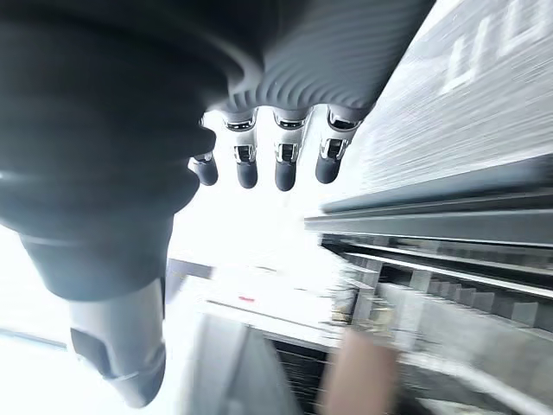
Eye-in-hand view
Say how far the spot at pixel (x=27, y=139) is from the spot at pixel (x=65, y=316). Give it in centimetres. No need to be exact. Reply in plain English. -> A straight line from the spot at pixel (x=27, y=139) to the spot at pixel (x=65, y=316) would be 5 centimetres long.
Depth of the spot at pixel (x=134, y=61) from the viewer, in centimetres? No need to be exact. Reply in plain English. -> The range from the camera to the spot at pixel (x=134, y=61) is 4 centimetres.
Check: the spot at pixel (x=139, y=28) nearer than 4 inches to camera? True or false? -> true
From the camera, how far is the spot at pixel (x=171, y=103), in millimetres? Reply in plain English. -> The spot at pixel (x=171, y=103) has a depth from the camera of 50 millimetres.
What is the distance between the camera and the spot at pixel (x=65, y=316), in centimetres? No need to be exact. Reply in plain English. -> The estimated depth of the spot at pixel (x=65, y=316) from the camera is 7 centimetres.
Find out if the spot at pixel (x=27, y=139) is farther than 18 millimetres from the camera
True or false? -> true
